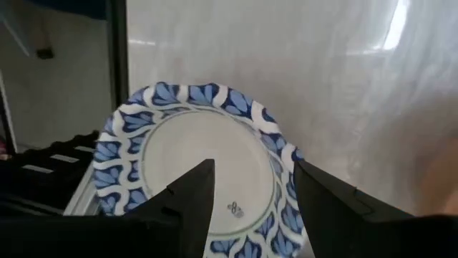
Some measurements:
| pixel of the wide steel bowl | not found |
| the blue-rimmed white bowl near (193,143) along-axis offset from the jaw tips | 3.1 inches |
